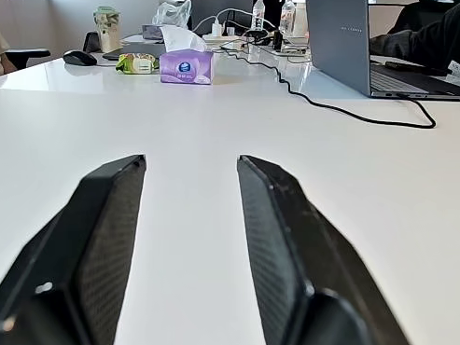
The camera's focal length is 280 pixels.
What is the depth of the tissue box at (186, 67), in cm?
68.1
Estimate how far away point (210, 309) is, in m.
0.168
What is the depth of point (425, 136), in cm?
40.7
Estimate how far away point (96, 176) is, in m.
0.074
